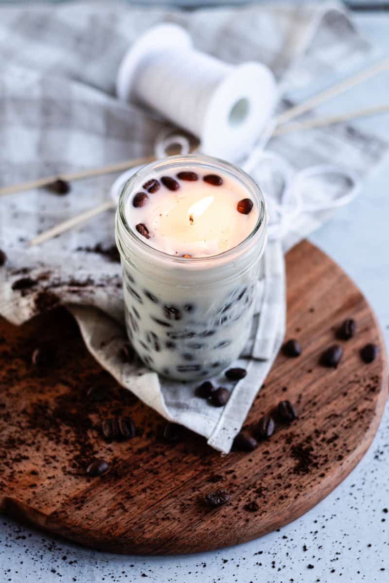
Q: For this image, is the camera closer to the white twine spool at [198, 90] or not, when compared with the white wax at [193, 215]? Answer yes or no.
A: no
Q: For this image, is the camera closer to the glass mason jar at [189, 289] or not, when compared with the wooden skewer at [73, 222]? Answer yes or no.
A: yes
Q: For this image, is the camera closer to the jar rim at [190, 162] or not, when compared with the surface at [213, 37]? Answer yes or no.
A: yes
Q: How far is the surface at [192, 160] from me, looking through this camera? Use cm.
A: approx. 48 centimeters
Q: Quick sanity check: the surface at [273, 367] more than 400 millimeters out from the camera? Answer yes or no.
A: yes
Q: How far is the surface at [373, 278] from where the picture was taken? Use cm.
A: approx. 59 centimeters
